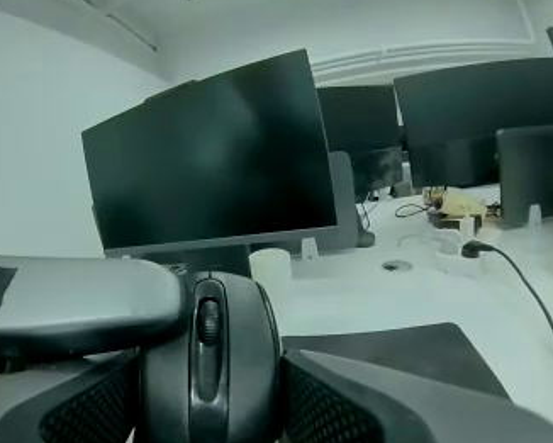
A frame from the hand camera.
Input: Give a pixel on the mouse, and its distance along the optical axis in cm. If something is missing from the image, reply "not visible".
Output: x=207, y=384, 8.4cm
Input: What's the straight distance from the surface at x=424, y=196 over to the surface at x=184, y=131? Reply in plain English.
Output: Roughly 94.2cm in a straight line.
Input: Find the distance between the surface at x=328, y=65 and the camera. Reply in plain English.
Output: It's 280.6cm away.
